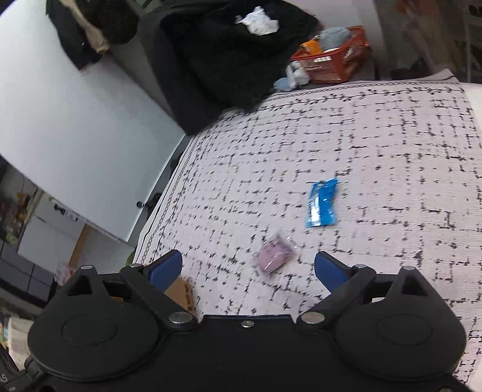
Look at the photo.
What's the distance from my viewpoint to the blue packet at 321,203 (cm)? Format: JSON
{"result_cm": 27.6}
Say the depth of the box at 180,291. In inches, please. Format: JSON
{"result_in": 12.5}
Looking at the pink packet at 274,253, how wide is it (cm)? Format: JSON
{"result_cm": 5.1}
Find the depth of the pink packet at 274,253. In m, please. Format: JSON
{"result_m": 0.278}
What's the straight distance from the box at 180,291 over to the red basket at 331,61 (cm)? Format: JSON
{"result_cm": 50.8}
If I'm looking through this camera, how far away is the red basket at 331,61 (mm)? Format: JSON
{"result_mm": 376}
